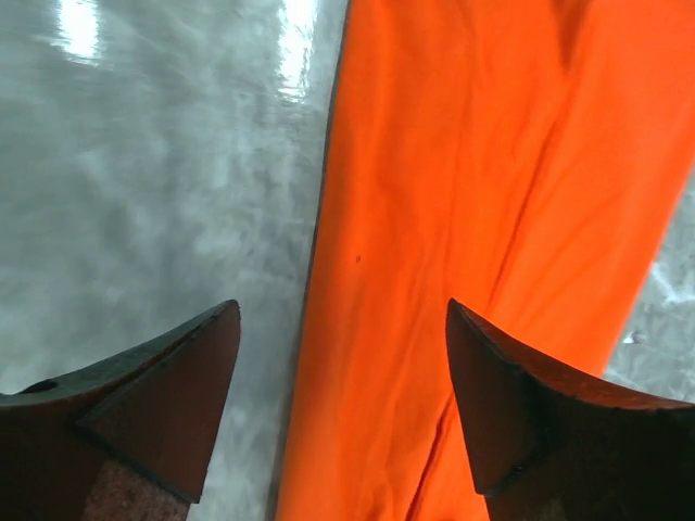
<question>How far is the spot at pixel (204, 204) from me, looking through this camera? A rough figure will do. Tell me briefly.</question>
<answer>176 millimeters or so.</answer>
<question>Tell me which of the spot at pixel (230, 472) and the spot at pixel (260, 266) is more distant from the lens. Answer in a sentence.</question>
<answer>I'd go with the spot at pixel (230, 472).</answer>
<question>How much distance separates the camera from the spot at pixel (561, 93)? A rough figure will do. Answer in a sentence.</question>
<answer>It's roughly 203 millimeters from the lens.</answer>
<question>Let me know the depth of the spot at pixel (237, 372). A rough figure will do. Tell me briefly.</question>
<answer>207 millimeters or so.</answer>
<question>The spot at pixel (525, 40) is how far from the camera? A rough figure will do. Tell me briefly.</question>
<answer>190 millimeters, roughly.</answer>
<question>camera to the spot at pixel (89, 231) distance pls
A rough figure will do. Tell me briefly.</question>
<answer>Around 166 millimeters.</answer>
